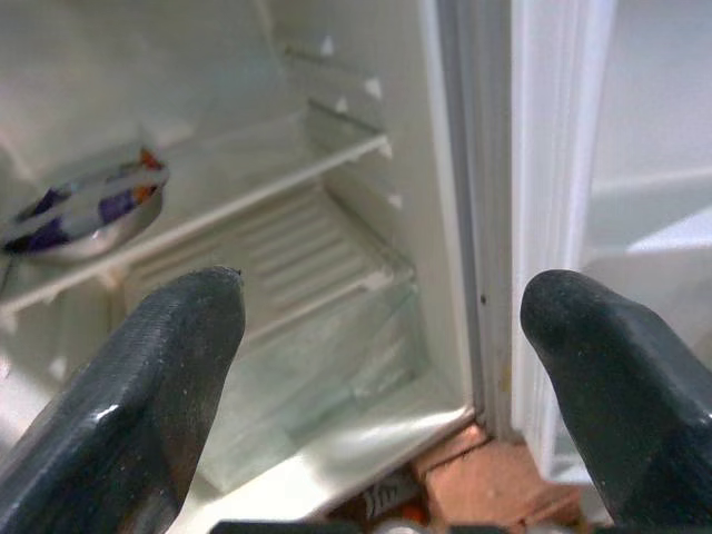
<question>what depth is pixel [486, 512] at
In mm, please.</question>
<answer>It's roughly 604 mm from the lens.</answer>
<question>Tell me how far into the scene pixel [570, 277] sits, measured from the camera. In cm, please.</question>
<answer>Estimated at 9.5 cm.</answer>
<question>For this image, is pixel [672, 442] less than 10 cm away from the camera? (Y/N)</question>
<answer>Y.</answer>
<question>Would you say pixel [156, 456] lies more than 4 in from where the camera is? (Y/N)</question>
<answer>N.</answer>
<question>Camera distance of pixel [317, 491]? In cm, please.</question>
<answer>That's 61.2 cm.</answer>
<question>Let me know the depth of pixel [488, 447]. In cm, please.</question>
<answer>That's 66.0 cm.</answer>
